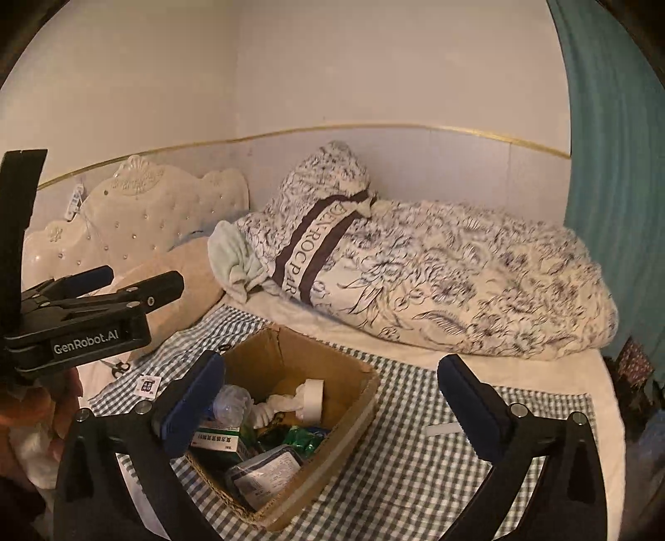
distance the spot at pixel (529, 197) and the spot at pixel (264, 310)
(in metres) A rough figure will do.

1.23

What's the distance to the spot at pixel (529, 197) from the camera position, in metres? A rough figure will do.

0.89

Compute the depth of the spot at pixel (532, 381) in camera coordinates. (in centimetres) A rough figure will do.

43

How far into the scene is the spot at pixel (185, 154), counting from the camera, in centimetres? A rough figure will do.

130

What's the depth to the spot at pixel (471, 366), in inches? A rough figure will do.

20

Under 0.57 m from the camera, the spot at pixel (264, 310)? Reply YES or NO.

NO.

